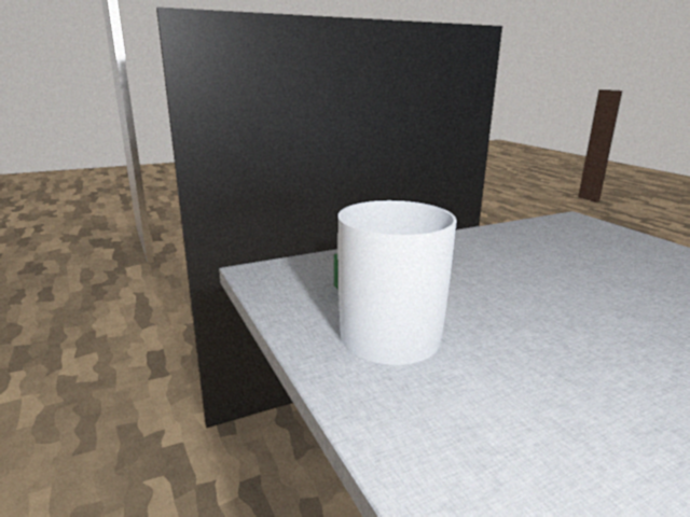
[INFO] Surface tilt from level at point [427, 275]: 89°
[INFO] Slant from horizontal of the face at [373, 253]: 90°
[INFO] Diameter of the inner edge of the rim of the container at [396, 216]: 13 cm
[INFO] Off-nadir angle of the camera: 68°
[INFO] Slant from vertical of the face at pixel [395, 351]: 3°
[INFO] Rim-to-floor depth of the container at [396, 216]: 16 cm
